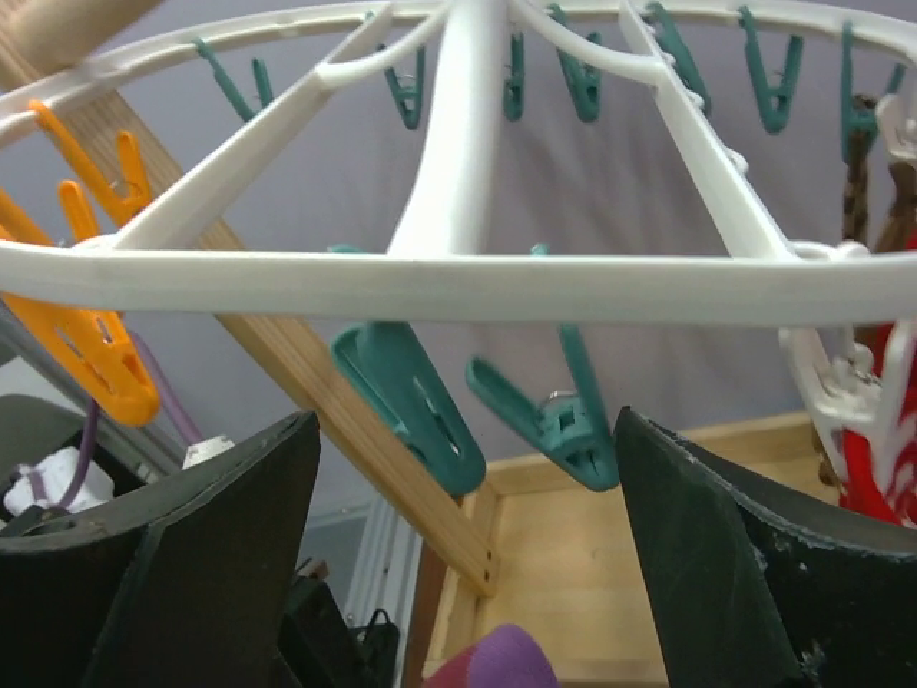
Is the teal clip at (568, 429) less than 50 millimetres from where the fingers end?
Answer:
yes
